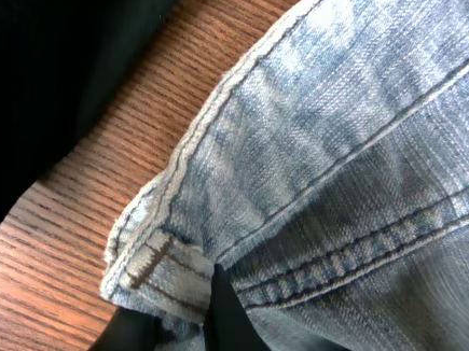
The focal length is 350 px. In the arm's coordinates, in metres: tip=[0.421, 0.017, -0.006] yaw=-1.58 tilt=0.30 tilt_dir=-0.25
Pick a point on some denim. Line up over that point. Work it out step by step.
Denim: at (340, 187)
Spot straight below the gripper: (180, 281)
Error right in the picture ≈ 0.045 m
Error up in the picture ≈ 0.025 m
Picture right, in the arm's axes = (cos(yaw), sin(yaw)) = (cos(-1.58), sin(-1.58)) = (-0.009, -1.000)
Picture up, in the arm's axes = (-sin(yaw), cos(yaw)) = (1.000, -0.009)
Move = error right × picture right + error up × picture up = 0.045 × (-0.009, -1.000) + 0.025 × (1.000, -0.009) = (0.025, -0.045) m
Goal = tip + move = (0.421, 0.017) + (0.025, -0.045) = (0.446, -0.028) m
Length of the move = √(0.025² + (-0.045)²) = 0.051 m
Already lined up (within 0.02 m)? 0.051 ≥ 0.02, so no
